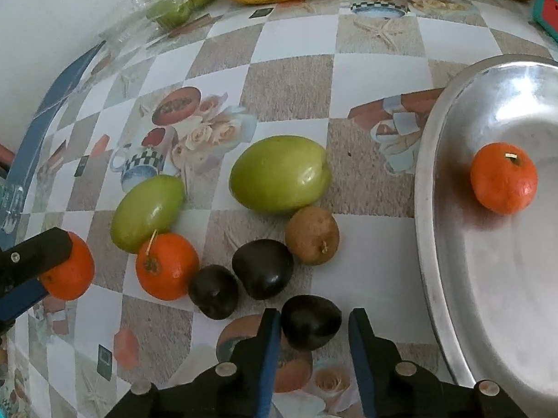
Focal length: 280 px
1. need width of the small brown fruit at <311, 232>
1. 3.8 inches 2. 0.9 inches 3. 0.5 inches 4. 1.9 inches
2.
2. The small orange at <502, 172> — depth?
1. 10.8 inches 2. 4.0 inches 3. 17.8 inches 4. 6.5 inches
2.
3. Give me the depth of the tangerine at <166, 263>.
1. 10.0 inches 2. 4.9 inches 3. 20.4 inches
2.
4. Quick one: depth of the small brown fruit at <311, 232>?
1. 4.7 inches 2. 9.1 inches
1.
